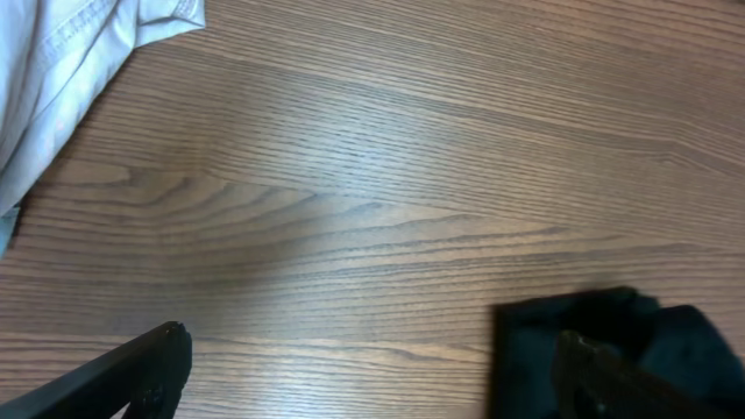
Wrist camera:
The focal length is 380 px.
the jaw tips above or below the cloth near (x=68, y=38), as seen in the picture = below
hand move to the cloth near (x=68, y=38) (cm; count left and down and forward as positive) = (16.3, -6.6, 15.0)
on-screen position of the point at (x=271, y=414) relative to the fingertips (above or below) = below
